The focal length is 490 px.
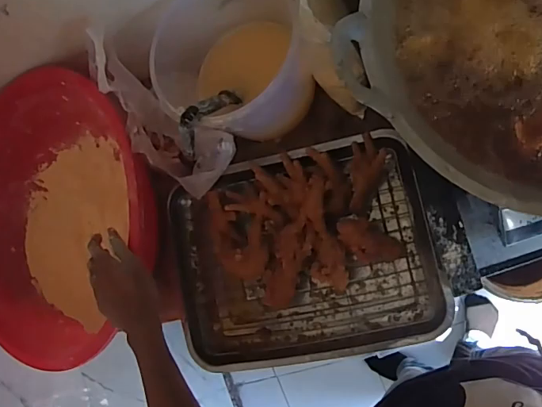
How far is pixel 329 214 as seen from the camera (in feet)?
2.11

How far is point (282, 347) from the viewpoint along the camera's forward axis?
0.69 meters

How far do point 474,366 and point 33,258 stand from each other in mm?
740

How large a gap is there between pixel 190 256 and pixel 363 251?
0.889 ft

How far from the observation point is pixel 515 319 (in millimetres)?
1184

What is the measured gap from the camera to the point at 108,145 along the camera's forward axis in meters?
0.81

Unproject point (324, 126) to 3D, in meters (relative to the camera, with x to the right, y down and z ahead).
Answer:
(0.078, -0.113, 0.708)

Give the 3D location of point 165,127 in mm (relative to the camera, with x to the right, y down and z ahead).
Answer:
(-147, -95, 652)

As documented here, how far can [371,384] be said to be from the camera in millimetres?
1291

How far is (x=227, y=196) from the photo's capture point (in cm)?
71.3

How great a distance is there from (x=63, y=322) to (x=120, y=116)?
38.2 cm

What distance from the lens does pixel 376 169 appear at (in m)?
0.64

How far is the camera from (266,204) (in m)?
0.68

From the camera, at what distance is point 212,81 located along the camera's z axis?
725 millimetres

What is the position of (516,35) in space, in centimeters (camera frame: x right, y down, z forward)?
(25.4, -17.5, 44.2)
